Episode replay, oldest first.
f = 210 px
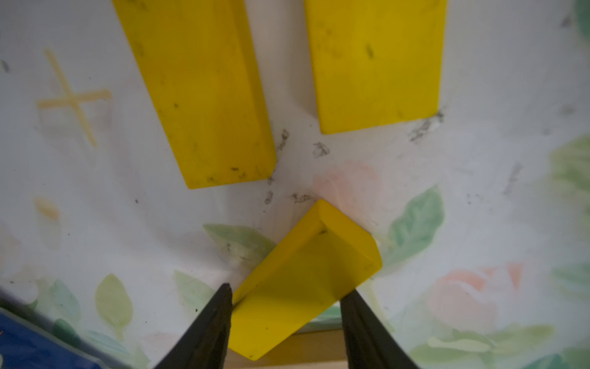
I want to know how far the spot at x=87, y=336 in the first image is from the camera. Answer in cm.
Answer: 15.3 centimetres.
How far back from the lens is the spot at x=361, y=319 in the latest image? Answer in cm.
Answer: 7.2 centimetres.
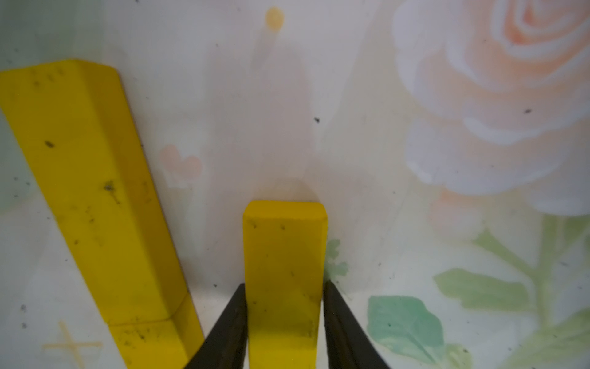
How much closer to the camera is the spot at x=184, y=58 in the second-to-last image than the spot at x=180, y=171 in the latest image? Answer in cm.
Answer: 3.0 centimetres.
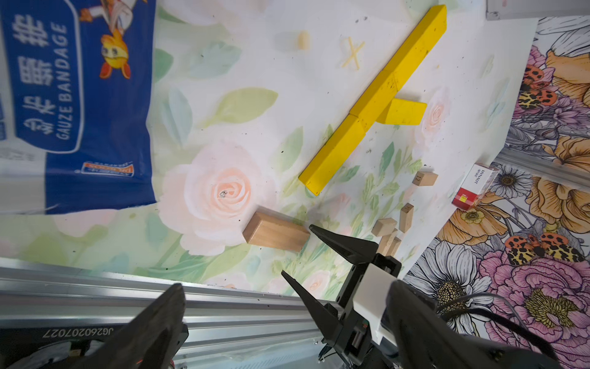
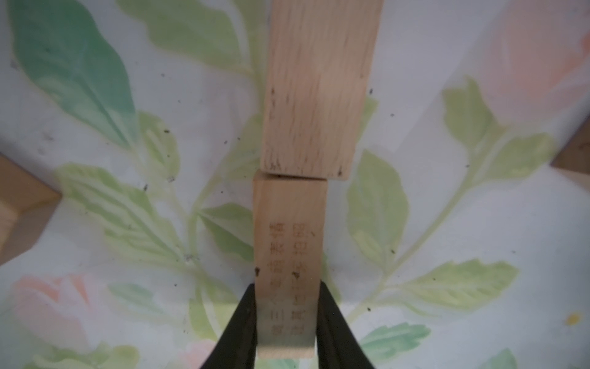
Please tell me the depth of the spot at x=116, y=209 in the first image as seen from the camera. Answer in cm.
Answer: 9.8 centimetres.
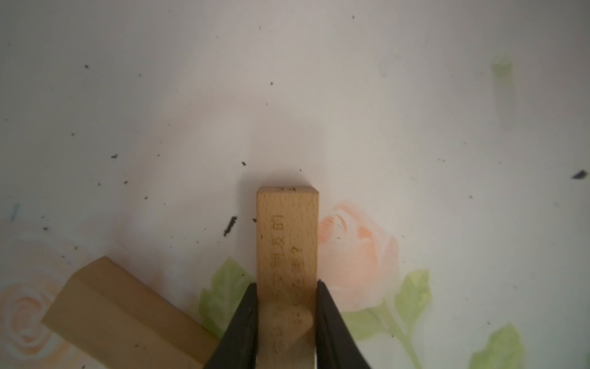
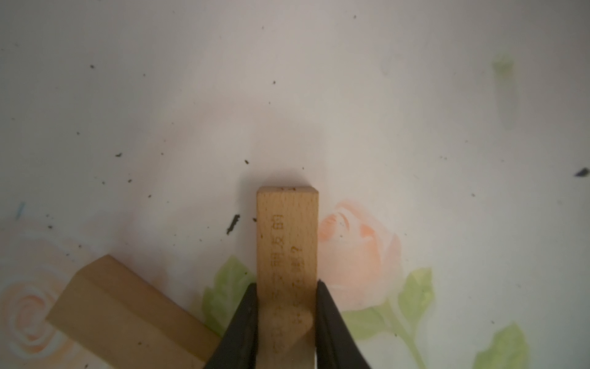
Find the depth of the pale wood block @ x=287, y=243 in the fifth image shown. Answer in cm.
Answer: 8.2 centimetres.
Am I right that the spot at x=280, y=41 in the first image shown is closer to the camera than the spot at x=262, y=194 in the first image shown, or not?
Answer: Yes.
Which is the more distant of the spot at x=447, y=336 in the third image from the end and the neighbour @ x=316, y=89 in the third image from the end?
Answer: The spot at x=447, y=336 in the third image from the end.
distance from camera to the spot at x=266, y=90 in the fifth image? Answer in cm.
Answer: 9.0 centimetres.
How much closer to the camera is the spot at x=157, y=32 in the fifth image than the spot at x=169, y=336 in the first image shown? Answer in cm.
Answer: 5.3 centimetres.
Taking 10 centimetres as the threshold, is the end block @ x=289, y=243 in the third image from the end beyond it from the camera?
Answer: No.
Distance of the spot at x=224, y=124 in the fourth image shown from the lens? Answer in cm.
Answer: 7.6 centimetres.
